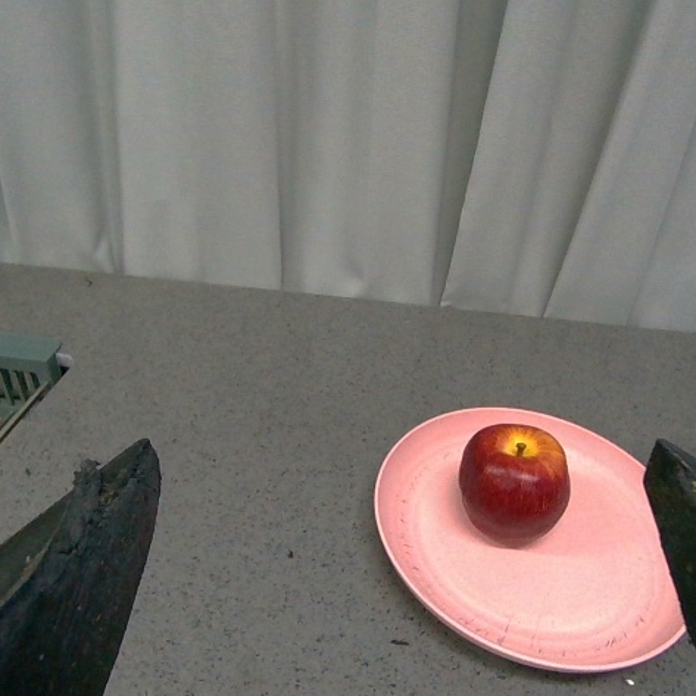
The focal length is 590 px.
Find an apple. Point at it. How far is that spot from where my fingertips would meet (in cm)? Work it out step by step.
Where the fingertips would meet: at (403, 458), depth: about 10.2 cm
Apple: at (512, 468), depth: about 39.4 cm
Forward = object depth - fingertip depth = 39.4 - 10.2 = 29.2 cm
Right of the fingertips: about 10.3 cm
Down from the fingertips: about 6.0 cm
Distance = sqrt(forward^2 + right^2 + down^2) = sqrt(29.2^2 + 10.3^2 + 6.0^2) = 31.5 cm
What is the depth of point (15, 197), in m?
0.732
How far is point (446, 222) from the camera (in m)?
0.706
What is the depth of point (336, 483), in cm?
47.8
